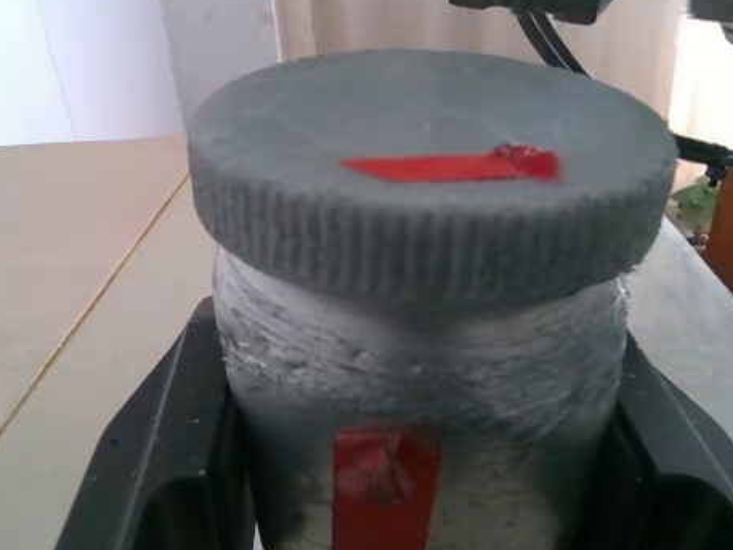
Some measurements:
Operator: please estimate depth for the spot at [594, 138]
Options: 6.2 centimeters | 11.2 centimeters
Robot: 6.2 centimeters
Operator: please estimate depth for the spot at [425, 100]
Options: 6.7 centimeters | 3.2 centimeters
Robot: 6.7 centimeters
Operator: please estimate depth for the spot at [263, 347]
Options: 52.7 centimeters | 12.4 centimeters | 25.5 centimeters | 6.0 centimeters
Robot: 6.0 centimeters
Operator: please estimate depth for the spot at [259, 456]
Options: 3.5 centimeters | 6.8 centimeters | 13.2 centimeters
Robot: 6.8 centimeters
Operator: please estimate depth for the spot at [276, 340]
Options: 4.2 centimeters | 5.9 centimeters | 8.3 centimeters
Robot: 5.9 centimeters
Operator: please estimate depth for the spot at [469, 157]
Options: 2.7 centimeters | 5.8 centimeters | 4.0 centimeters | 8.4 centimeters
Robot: 5.8 centimeters
